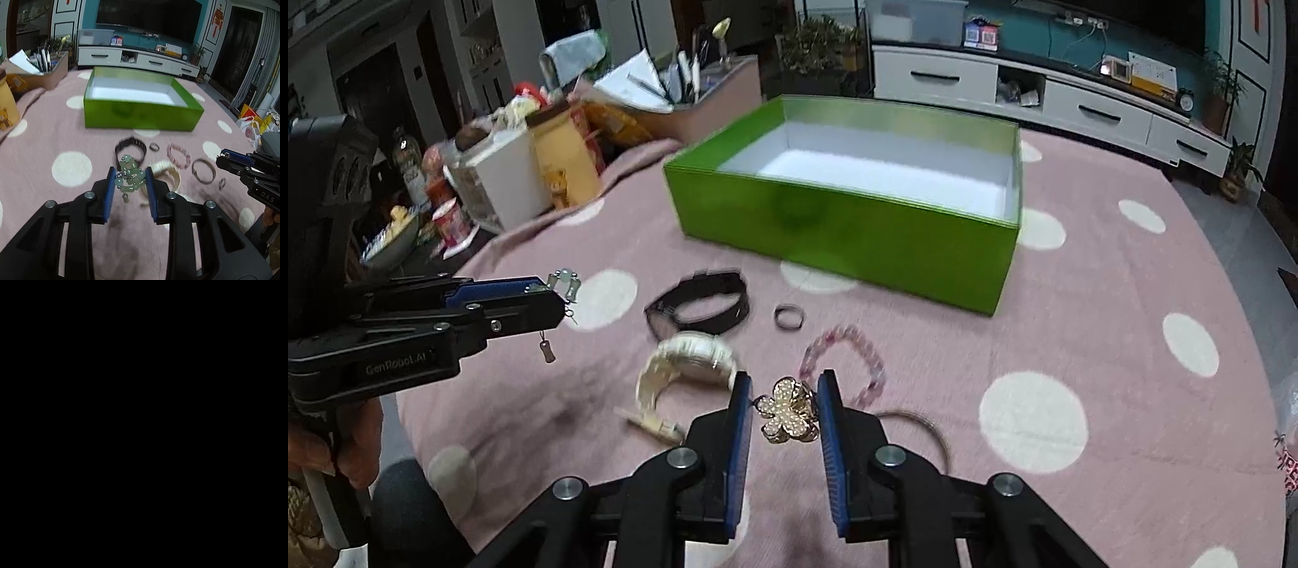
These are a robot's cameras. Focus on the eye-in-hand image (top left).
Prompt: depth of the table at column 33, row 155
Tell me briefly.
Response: Estimated at 7.4 inches.

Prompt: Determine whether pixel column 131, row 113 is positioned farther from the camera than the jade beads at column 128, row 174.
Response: yes

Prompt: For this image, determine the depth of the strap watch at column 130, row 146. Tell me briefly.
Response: 10.3 inches or so.

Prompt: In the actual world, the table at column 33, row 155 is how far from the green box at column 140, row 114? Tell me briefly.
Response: My estimate is 9.1 inches.

